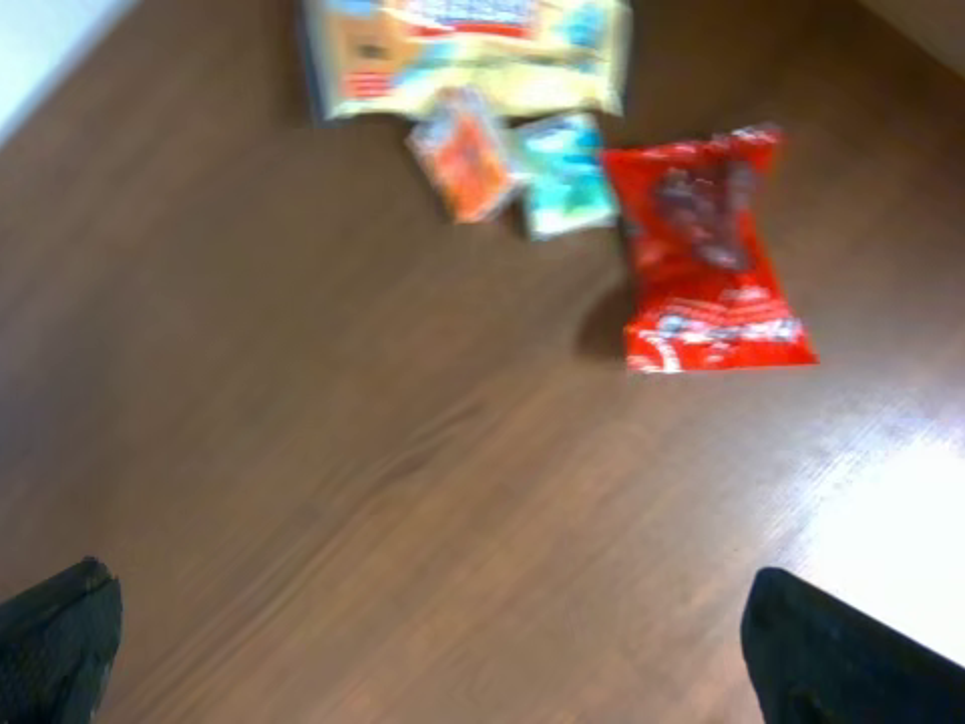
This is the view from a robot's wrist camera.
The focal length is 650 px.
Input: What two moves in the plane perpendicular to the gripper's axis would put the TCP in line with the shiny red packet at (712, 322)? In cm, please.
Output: right 17.7 centimeters, then down 7.8 centimeters
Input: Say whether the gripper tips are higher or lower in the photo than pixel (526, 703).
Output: higher
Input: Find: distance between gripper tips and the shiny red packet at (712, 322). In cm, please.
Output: 36.9 centimeters
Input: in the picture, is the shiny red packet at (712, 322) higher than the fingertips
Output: yes
